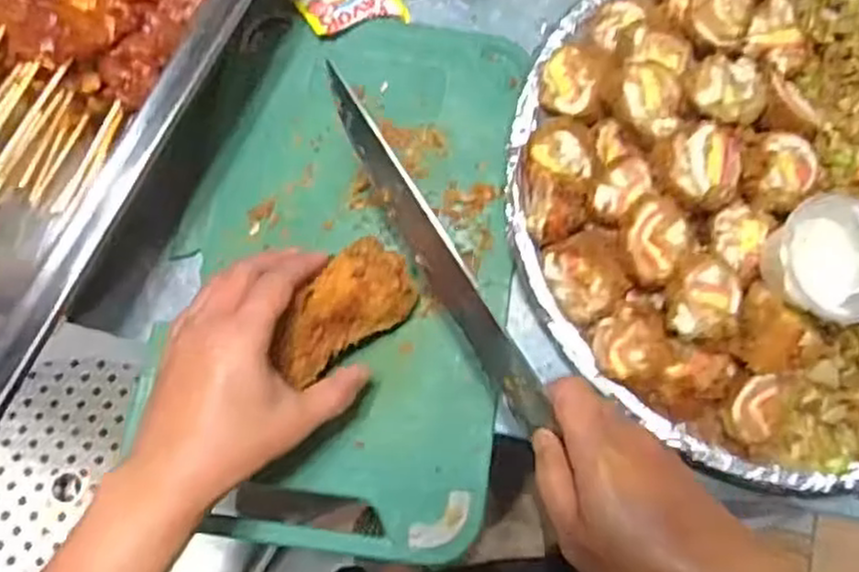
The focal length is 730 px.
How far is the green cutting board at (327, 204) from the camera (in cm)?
47.1
